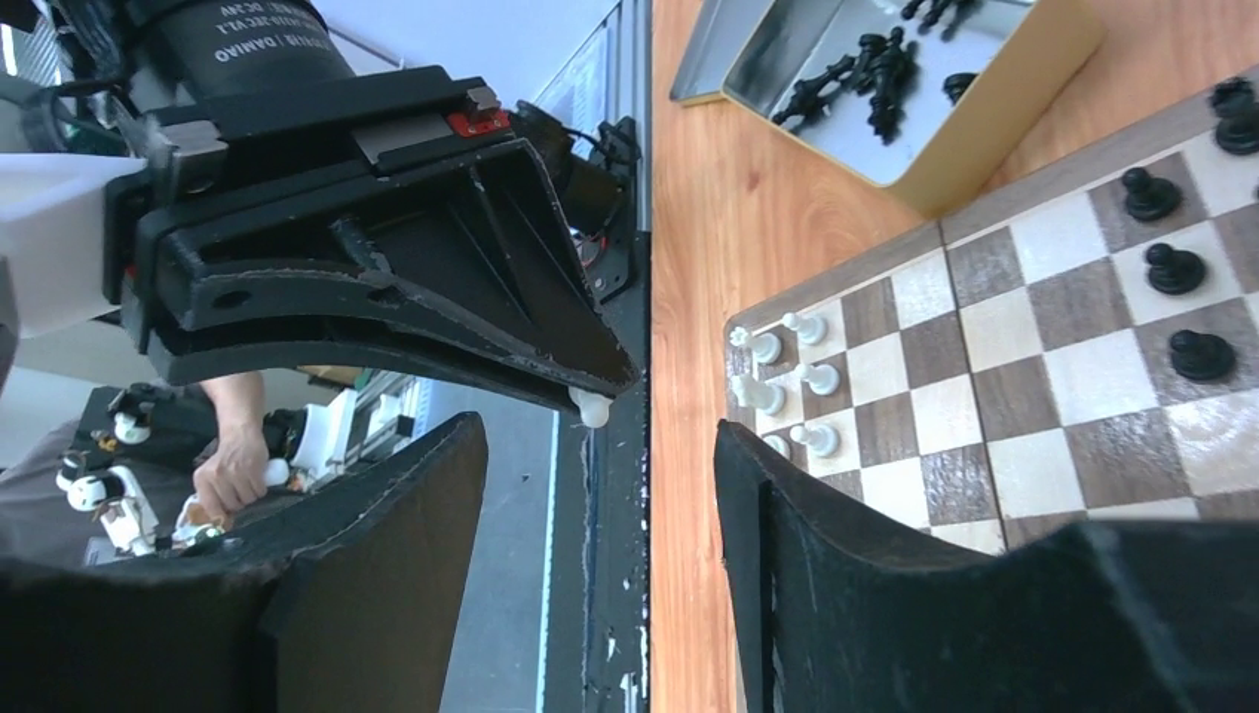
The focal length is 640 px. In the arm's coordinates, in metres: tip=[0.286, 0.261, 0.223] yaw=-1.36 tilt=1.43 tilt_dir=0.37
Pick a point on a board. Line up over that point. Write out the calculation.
Board: pixel (1016, 415)
Where the gripper would land: (959, 536)
Gap right in the picture ≈ 0.034 m
Gap up in the picture ≈ 0.042 m
Picture right, in the arm's axes = (cos(yaw), sin(yaw)) = (cos(-1.36), sin(-1.36)) = (0.209, -0.978)
Picture up, in the arm's axes = (-sin(yaw), cos(yaw)) = (0.978, 0.209)
Move = gap right * picture right + gap up * picture up = 0.034 * (0.209, -0.978) + 0.042 * (0.978, 0.209) = (0.048, -0.024) m
New position = tip + move = (0.286, 0.261) + (0.048, -0.024) = (0.334, 0.237) m
Distance to move = sqrt(0.048^2 + (-0.024)^2) = 0.054 m
Already lined up (within 0.02 m)? 0.054 >= 0.02, so no
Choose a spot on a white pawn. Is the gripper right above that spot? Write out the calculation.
White pawn: pixel (766, 345)
Where the gripper would land: (959, 536)
Gap right in the picture ≈ -0.080 m
Gap up in the picture ≈ 0.119 m
Picture right, in the arm's axes = (cos(yaw), sin(yaw)) = (cos(-1.36), sin(-1.36)) = (0.209, -0.978)
Picture up, in the arm's axes = (-sin(yaw), cos(yaw)) = (0.978, 0.209)
Move = gap right * picture right + gap up * picture up = -0.080 * (0.209, -0.978) + 0.119 * (0.978, 0.209) = (0.100, 0.103) m
New position = tip + move = (0.286, 0.261) + (0.100, 0.103) = (0.386, 0.364) m
Distance to move = sqrt(0.100^2 + 0.103^2) = 0.144 m
Lined up (within 0.02 m)? 0.144 >= 0.02, so no
